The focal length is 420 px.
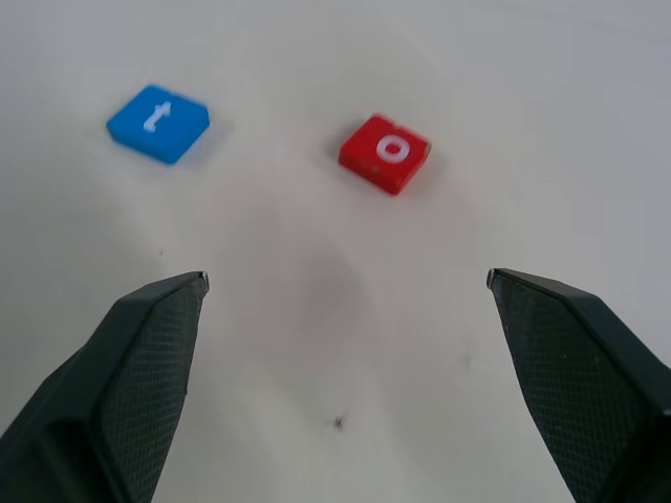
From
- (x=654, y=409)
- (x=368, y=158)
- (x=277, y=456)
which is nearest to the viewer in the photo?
(x=654, y=409)

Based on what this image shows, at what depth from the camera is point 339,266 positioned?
164 mm

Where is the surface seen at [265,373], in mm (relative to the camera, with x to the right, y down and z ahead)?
(-21, 40, 136)

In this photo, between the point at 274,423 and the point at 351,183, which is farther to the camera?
the point at 351,183

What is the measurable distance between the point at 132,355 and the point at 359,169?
0.464 feet

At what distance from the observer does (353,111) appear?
0.211m

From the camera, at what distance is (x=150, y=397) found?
0.235 ft

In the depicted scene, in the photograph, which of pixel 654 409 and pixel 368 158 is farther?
pixel 368 158

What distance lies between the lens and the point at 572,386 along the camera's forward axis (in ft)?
0.230

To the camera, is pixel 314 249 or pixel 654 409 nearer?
pixel 654 409

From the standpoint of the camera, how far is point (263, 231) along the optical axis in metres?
0.172

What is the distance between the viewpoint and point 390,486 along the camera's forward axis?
123 millimetres

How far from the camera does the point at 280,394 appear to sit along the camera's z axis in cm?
13.4

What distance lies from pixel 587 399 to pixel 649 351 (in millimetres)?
12

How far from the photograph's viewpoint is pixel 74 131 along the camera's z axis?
0.628 feet

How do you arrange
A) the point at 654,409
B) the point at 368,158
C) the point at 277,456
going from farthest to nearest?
the point at 368,158 > the point at 277,456 > the point at 654,409

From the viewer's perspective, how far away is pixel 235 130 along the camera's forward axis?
20.0 cm

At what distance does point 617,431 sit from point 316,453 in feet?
0.293

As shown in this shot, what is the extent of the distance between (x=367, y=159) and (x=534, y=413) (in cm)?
12.8

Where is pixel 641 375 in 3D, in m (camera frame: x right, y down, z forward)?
(0.045, 0.018, 0.059)

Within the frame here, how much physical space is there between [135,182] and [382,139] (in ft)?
0.368

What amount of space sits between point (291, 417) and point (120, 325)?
78 millimetres

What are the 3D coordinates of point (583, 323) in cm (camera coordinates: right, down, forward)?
(4.3, 1.2, 6.9)
